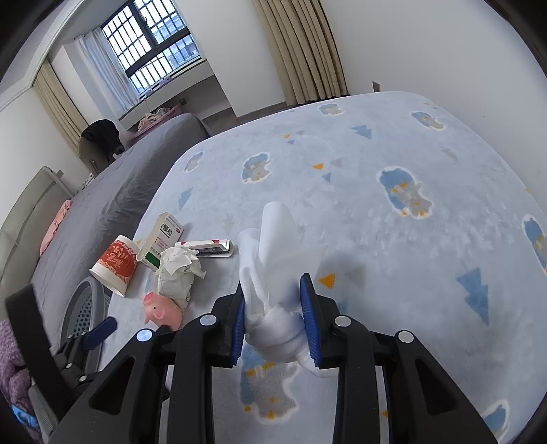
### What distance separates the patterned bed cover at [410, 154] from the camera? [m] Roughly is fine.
Looks like 0.24 metres.

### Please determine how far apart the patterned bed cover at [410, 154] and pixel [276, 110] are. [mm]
approx 1744 millimetres

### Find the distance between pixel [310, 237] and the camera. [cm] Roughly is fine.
Approximately 22 centimetres.

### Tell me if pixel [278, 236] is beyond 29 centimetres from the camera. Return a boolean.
False

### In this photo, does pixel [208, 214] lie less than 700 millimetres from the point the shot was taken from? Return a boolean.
True

